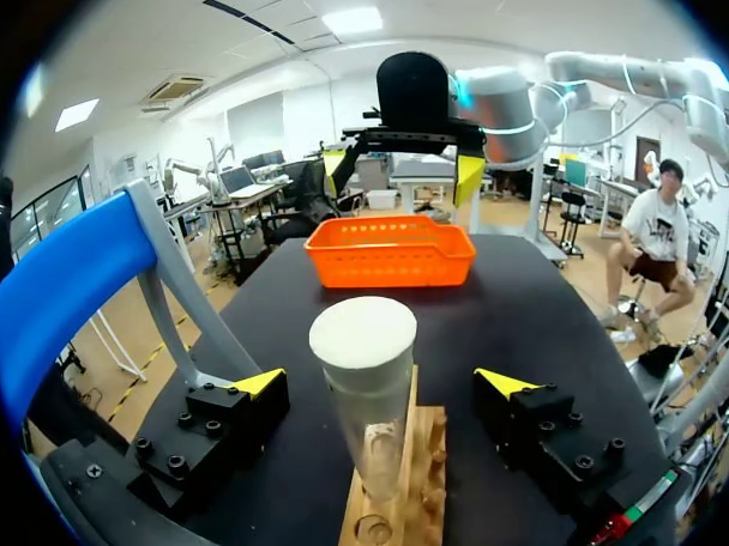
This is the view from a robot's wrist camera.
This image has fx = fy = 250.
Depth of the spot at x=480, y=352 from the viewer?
It's 0.30 metres away.

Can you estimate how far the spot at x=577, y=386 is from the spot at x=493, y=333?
Estimated: 0.15 metres.

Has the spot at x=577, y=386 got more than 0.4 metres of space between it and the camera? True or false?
False.

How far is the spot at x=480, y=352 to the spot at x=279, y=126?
approx 5.91 metres

